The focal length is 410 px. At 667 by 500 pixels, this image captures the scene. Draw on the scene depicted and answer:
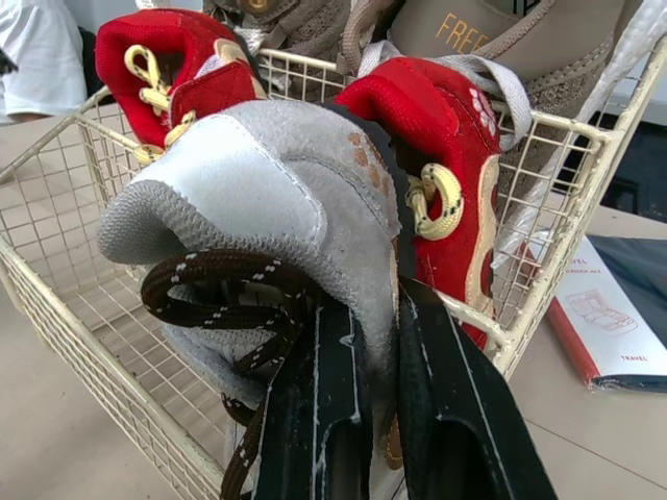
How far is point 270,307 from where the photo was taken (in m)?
0.08

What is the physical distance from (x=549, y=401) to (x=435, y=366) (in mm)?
251

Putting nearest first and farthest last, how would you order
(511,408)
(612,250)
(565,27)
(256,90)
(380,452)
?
1. (511,408)
2. (380,452)
3. (565,27)
4. (256,90)
5. (612,250)

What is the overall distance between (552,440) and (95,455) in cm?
26.0

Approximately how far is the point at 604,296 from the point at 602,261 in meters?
0.05

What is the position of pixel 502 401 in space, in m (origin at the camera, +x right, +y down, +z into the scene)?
(0.027, 0.022, 0.061)

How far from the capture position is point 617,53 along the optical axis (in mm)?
139

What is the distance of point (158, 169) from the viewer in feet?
0.23

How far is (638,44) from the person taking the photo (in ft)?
0.46

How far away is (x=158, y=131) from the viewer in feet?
0.59

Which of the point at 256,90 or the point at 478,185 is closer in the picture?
the point at 478,185

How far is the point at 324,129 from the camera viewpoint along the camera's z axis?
3.32 inches

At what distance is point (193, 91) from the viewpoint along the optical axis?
0.17 metres

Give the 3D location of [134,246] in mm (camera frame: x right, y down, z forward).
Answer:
(-36, -2, 75)

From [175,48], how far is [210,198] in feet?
0.46

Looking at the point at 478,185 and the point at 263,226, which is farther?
the point at 478,185

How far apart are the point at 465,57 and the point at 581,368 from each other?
0.24 m

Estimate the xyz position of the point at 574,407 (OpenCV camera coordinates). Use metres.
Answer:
(0.161, 0.100, 0.261)

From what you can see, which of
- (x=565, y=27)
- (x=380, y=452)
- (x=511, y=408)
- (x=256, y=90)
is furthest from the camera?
(x=256, y=90)

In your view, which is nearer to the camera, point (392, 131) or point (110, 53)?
point (392, 131)

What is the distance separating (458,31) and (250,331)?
0.480 feet

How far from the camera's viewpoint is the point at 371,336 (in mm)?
73

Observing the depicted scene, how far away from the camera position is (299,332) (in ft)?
0.25
